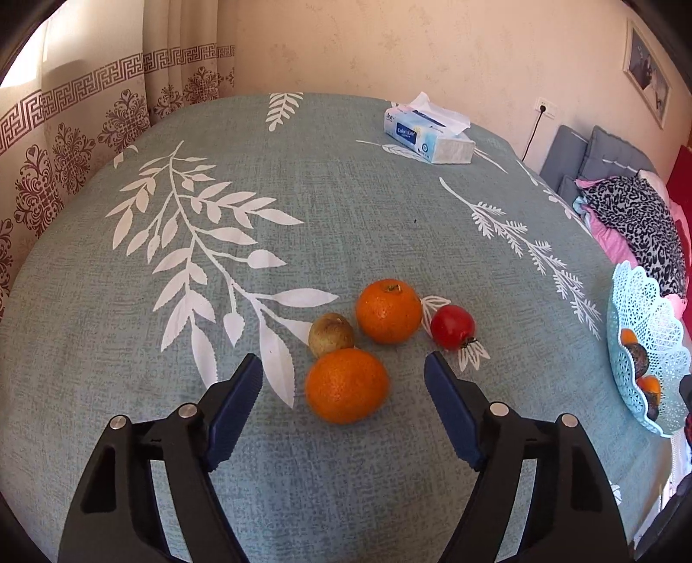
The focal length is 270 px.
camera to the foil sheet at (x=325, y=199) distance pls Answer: The camera can't see the foil sheet from here.
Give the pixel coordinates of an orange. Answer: (x=346, y=385)
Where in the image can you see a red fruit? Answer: (x=452, y=327)
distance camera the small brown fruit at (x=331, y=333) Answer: 13.6 cm
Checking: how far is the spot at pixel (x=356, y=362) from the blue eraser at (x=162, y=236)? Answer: No blue eraser in view, so I can't say.
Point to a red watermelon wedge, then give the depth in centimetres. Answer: I can't find the red watermelon wedge in this picture.
